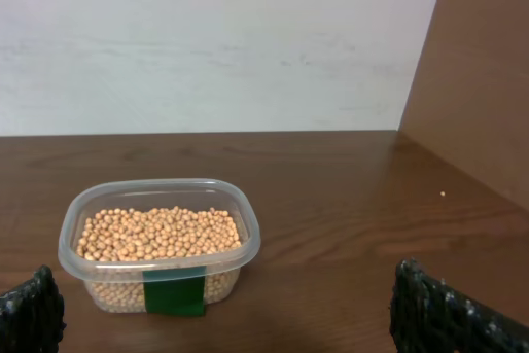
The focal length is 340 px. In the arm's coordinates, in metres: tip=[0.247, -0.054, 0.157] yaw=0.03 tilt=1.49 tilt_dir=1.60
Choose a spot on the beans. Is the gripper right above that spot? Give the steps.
Beans: at (155, 232)
Where the gripper would land: below the picture
Gap right in the picture: about -0.051 m
Gap up in the picture: about 0.160 m
Picture right, in the arm's axes = (cos(yaw), sin(yaw)) = (cos(0.03), sin(0.03)) = (1.000, 0.030)
Picture up, in the arm's axes = (-sin(yaw), cos(yaw)) = (-0.030, 1.000)
Move = gap right * picture right + gap up * picture up = -0.051 * (1.000, 0.030) + 0.160 * (-0.030, 1.000) = (-0.056, 0.158) m
Goal = tip + move = (0.247, -0.054) + (-0.056, 0.158) = (0.191, 0.104) m
Length of the move = sqrt((-0.056)^2 + 0.158^2) = 0.168 m
Lined up (within 0.02 m)? 0.168 >= 0.02, so no
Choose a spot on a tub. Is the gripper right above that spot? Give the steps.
Tub: at (160, 277)
Where the gripper would land: below the picture
Gap right in the picture: about -0.039 m
Gap up in the picture: about 0.108 m
Picture right, in the arm's axes = (cos(yaw), sin(yaw)) = (cos(0.03), sin(0.03)) = (1.000, 0.030)
Picture up, in the arm's axes = (-sin(yaw), cos(yaw)) = (-0.030, 1.000)
Move = gap right * picture right + gap up * picture up = -0.039 * (1.000, 0.030) + 0.108 * (-0.030, 1.000) = (-0.042, 0.107) m
Goal = tip + move = (0.247, -0.054) + (-0.042, 0.107) = (0.205, 0.053) m
Length of the move = sqrt((-0.042)^2 + 0.107^2) = 0.115 m
Lined up (within 0.02 m)? 0.115 >= 0.02, so no
